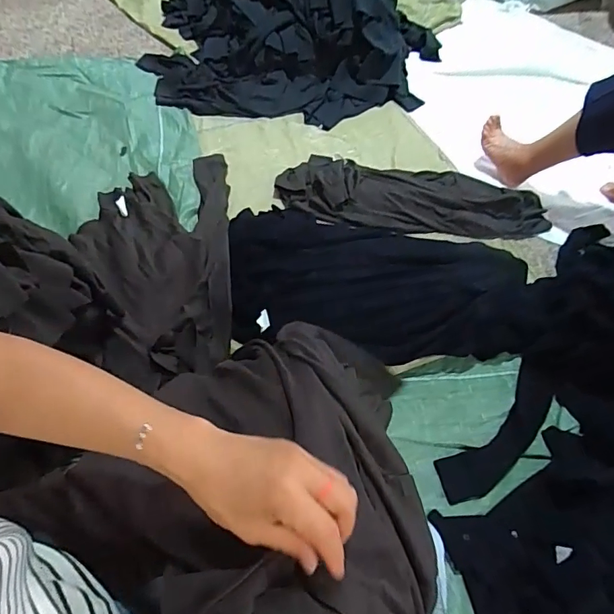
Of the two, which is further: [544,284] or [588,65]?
[588,65]

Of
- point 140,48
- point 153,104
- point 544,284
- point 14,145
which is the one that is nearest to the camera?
point 544,284

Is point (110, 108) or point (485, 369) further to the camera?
point (110, 108)

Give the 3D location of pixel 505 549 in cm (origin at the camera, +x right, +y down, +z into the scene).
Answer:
(33.5, 40.9, 77.6)

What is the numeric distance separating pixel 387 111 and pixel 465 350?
85.0 cm

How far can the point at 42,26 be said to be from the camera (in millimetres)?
1575

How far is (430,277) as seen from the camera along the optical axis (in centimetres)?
92.8

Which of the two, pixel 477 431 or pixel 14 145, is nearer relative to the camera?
pixel 477 431

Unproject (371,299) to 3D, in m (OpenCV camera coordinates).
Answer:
(0.129, -0.014, 0.909)

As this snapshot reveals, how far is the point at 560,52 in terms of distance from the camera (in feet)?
5.447

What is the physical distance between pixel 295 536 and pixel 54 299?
55.1 centimetres

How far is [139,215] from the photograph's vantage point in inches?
43.12

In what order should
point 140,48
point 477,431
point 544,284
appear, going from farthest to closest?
point 140,48 > point 544,284 > point 477,431

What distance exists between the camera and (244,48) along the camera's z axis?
4.689 ft

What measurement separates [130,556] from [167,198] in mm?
945

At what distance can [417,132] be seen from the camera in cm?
135.8

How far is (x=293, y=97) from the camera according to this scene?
142.7cm

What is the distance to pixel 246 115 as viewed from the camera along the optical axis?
1.402 meters

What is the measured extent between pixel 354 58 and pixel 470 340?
1000 mm

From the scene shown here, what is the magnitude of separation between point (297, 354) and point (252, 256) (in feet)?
1.606

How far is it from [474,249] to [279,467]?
33.18 inches

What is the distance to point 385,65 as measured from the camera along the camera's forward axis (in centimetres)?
144.6

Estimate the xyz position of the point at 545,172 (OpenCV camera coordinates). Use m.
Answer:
(0.680, -0.385, 1.308)
